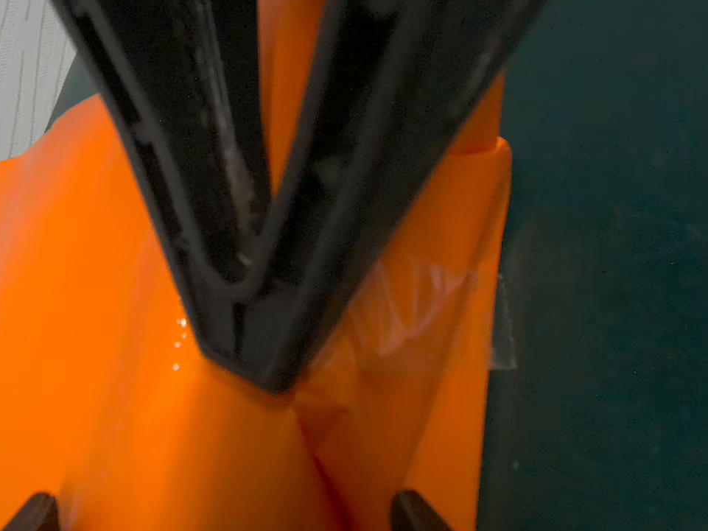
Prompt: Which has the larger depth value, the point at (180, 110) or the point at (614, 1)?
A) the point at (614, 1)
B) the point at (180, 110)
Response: A

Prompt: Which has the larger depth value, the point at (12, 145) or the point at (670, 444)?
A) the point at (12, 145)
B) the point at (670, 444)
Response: A

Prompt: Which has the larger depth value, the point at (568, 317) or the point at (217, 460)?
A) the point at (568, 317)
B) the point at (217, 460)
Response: A

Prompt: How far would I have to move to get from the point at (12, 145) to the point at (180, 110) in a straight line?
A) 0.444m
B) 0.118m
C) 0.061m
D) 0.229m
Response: A

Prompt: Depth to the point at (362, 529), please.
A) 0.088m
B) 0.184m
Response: A

